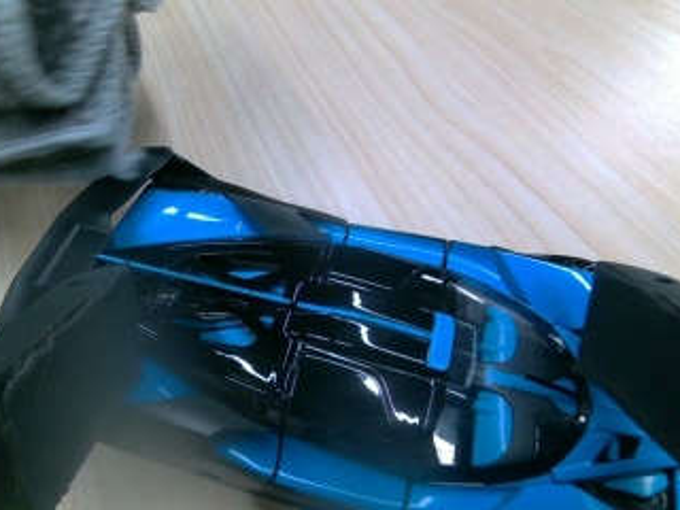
depth at pixel (94,419) (meters):
0.067
pixel (262,355) camera distance (meters):
0.088
camera proximity pixel (477,52) vs pixel (5,304):
pixel (5,304)
true distance pixel (207,353) to pixel (285,434) (meters):
0.022
distance from camera to pixel (207,353) (meters):
0.090
